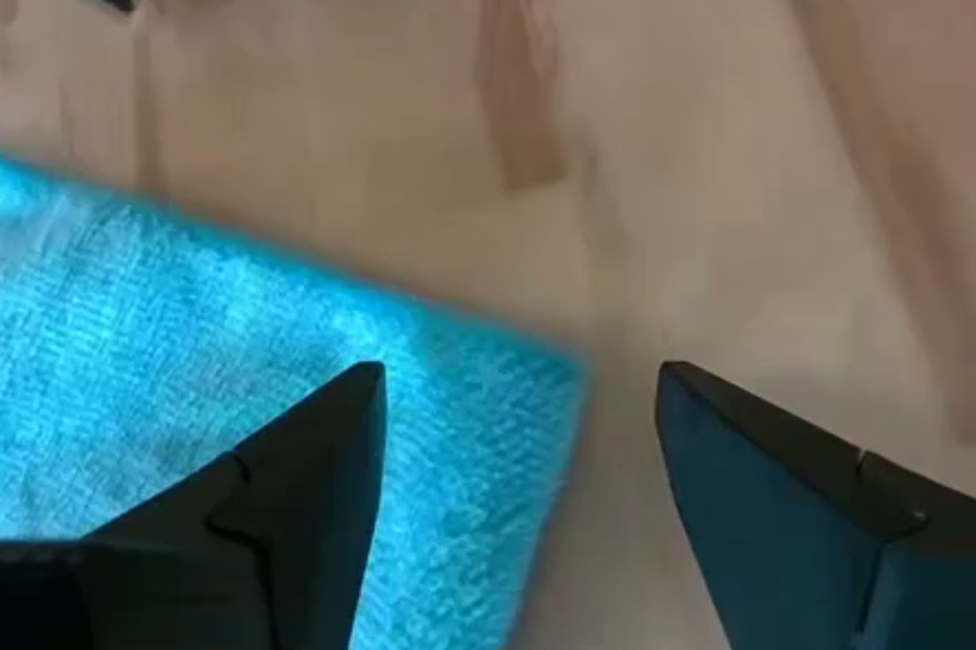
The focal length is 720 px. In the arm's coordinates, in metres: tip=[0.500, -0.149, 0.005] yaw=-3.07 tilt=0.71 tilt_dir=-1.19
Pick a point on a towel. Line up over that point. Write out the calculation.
Towel: at (34, 342)
Going straight down, the gripper lands at: (541, 403)
Offset right in the image ~ -0.102 m
Offset up in the image ~ 0.014 m
Image right, in the arm's axes = (cos(yaw), sin(yaw)) = (cos(-3.07), sin(-3.07)) = (-0.997, -0.072)
Image up, in the arm's axes = (-sin(yaw), cos(yaw)) = (0.072, -0.997)
Move = offset right * image right + offset up * image up = -0.102 * (-0.997, -0.072) + 0.014 * (0.072, -0.997) = (0.103, -0.007) m
Target = tip + move = (0.500, -0.149) + (0.103, -0.007) = (0.603, -0.156) m
Length of the move = sqrt(0.103**2 + (-0.007)**2) = 0.103 m
Lined up before moving (within 0.02 m)? 0.103 >= 0.02, so no
